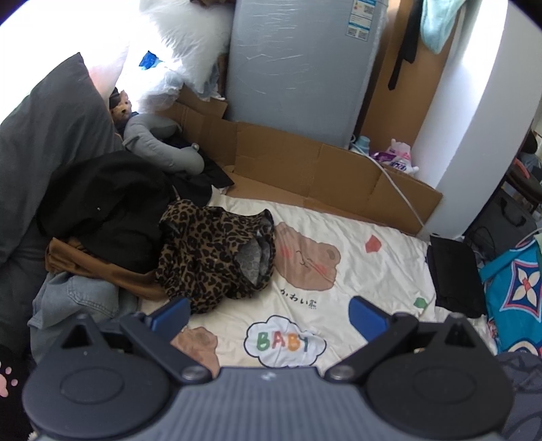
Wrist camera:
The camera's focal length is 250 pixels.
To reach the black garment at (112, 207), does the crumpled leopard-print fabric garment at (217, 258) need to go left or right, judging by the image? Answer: left
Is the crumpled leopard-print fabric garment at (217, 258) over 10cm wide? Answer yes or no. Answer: yes
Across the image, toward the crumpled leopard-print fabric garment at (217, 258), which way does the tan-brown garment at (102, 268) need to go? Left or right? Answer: right
